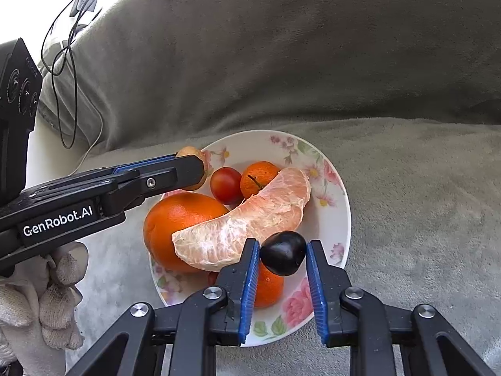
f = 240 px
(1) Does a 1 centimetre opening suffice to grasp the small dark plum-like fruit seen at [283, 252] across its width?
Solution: nope
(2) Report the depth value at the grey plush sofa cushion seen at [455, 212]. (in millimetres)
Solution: around 155 millimetres
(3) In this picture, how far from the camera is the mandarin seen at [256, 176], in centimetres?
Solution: around 18.4 centimetres
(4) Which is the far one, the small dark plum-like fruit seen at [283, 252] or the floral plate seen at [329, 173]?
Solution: the floral plate
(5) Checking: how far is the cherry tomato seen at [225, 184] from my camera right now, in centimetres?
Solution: around 20.3 centimetres
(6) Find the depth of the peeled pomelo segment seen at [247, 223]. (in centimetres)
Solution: around 14.6 centimetres
